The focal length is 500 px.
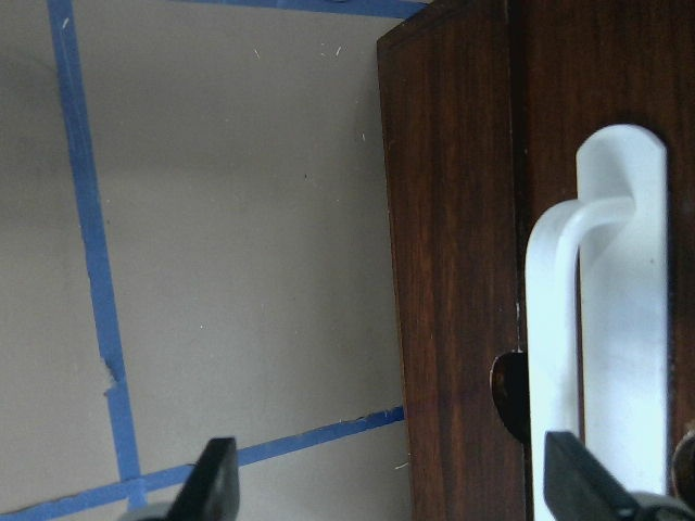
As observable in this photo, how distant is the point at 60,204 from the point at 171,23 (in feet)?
0.333

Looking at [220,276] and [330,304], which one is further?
[330,304]

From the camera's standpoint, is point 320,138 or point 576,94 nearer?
point 576,94

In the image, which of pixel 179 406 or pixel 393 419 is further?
pixel 393 419

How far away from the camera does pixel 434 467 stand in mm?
284

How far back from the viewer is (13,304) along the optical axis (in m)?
0.228

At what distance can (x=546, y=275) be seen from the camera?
149 millimetres

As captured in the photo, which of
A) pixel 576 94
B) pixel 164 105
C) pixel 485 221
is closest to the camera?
pixel 576 94

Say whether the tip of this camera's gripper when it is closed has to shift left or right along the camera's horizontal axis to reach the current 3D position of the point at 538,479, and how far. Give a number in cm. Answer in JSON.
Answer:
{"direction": "right", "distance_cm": 5.2}

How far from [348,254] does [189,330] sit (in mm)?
97

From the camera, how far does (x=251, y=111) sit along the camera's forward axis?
0.861ft

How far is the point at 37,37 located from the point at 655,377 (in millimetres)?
277

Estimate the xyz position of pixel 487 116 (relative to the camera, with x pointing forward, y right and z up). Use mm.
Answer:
(206, 55, 58)

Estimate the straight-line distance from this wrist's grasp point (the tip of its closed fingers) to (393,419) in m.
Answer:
0.165

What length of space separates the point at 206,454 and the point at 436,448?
178 millimetres

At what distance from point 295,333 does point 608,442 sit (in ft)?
0.552

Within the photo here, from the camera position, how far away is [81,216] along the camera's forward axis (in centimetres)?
23.6

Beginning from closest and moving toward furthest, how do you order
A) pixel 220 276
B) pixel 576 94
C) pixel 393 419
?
pixel 576 94, pixel 220 276, pixel 393 419

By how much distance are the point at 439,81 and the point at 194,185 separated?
13.0 cm

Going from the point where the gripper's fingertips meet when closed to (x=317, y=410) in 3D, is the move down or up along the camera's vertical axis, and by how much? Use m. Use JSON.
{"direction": "down", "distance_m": 0.031}

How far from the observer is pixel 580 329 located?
0.566ft

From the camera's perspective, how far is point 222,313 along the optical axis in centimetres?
26.8

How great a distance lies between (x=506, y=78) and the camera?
0.194 metres

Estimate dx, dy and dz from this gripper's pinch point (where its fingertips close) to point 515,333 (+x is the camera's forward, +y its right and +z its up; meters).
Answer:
(0.049, 0.056, 0.028)

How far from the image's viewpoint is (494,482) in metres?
0.234

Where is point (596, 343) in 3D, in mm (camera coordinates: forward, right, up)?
(167, 81, -29)

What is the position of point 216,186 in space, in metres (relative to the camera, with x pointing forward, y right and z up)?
(0.259, -0.071, 0.037)
